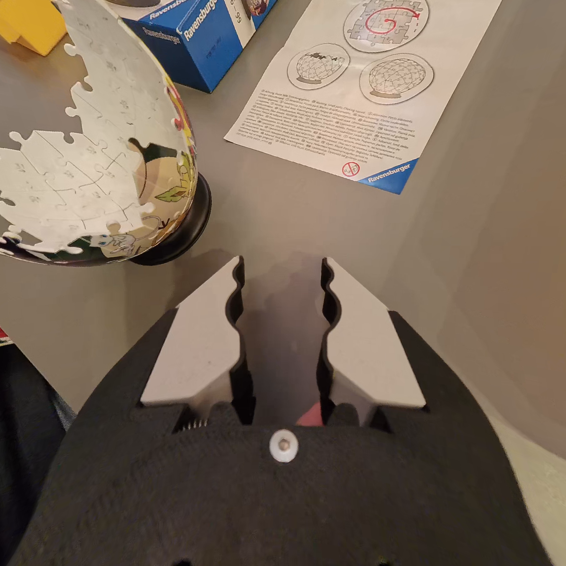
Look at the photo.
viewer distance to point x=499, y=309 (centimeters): 13
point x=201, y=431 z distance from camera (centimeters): 5
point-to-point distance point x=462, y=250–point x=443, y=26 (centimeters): 18
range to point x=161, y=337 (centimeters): 8
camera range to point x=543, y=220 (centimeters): 13
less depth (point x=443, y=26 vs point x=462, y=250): point x=462, y=250
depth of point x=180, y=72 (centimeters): 22
